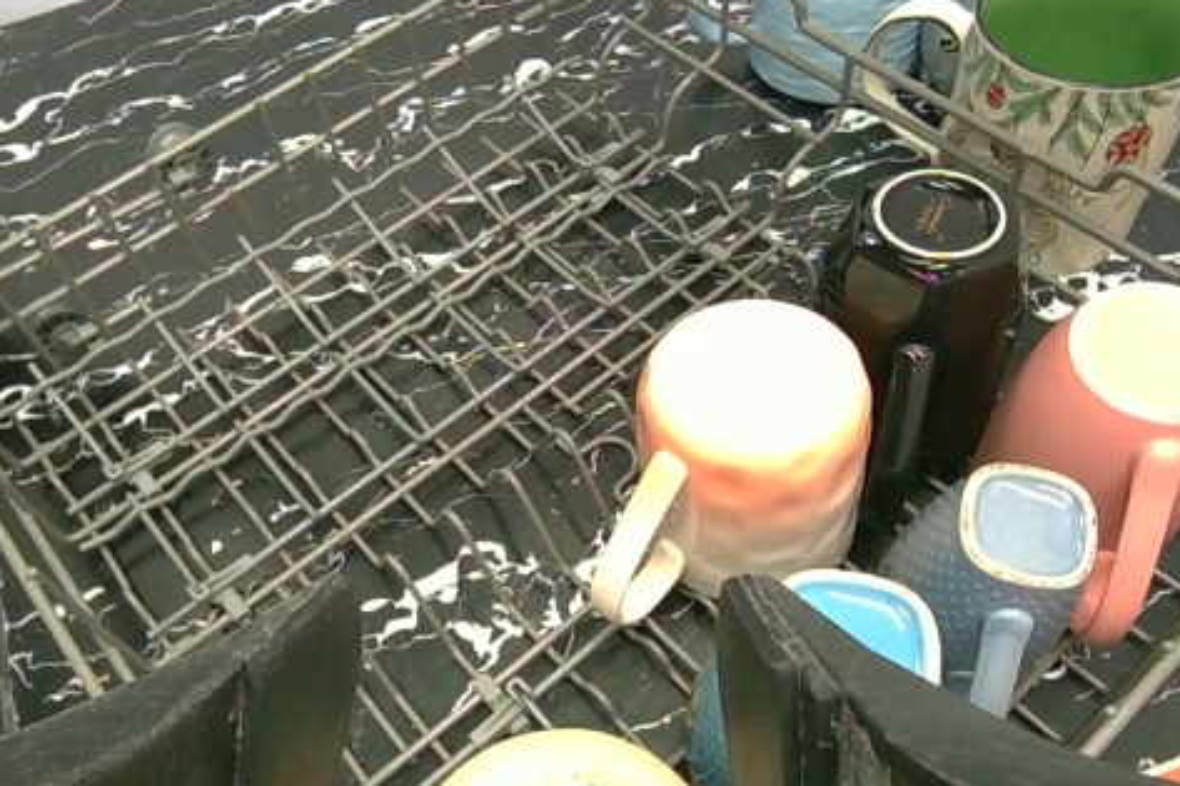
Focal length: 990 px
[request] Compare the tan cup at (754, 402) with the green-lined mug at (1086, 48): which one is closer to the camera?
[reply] The tan cup
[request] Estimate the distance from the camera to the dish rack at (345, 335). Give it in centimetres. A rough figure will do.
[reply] 51cm
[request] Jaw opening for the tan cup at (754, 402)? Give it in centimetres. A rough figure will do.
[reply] 8cm
